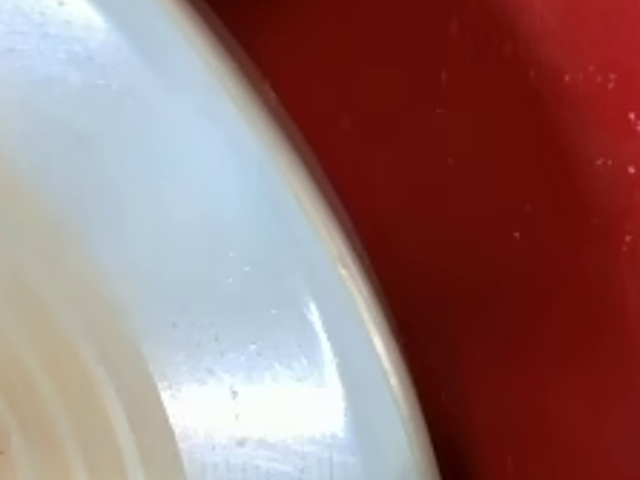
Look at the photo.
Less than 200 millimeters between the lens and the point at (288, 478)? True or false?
True.
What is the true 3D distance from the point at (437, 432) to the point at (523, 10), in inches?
1.7 inches.
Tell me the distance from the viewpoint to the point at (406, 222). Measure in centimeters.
8.8 centimeters.
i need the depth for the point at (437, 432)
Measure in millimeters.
96 millimeters.
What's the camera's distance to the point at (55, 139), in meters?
0.093 meters.
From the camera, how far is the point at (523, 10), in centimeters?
7.6 centimeters.
